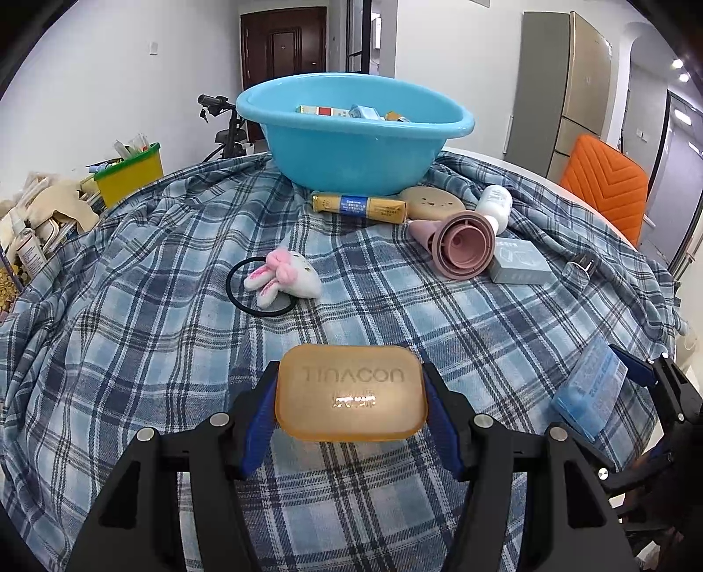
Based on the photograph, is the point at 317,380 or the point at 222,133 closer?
the point at 317,380

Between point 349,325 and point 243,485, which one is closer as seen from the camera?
point 243,485

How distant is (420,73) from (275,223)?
1611 mm

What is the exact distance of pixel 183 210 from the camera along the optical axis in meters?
0.292

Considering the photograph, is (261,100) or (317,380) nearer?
(317,380)

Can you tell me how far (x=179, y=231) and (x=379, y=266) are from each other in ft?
0.638

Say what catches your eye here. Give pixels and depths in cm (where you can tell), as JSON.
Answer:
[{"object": "grey box", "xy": [519, 262], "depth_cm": 20.2}, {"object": "white bottle", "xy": [494, 205], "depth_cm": 24.1}, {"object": "yellow tube", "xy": [358, 207], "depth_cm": 23.1}, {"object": "yellow bin", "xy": [130, 176]}, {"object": "orange chair", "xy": [606, 185]}, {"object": "blue basin", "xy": [352, 132], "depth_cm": 19.6}]

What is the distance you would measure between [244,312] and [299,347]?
90 mm

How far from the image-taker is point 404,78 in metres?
1.177

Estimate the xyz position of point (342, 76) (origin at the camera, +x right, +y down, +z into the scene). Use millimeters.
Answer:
(-15, -382, 353)

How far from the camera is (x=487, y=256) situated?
205 millimetres

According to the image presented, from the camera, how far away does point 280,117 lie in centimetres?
19.6

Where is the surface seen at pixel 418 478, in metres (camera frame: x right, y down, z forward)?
(0.033, 0.089, 0.109)

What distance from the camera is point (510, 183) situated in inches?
12.30

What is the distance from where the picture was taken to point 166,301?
0.183 m

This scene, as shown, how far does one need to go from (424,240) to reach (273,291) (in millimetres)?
126

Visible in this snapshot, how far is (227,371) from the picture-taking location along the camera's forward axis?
14.9 centimetres

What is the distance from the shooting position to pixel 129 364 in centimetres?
14.1
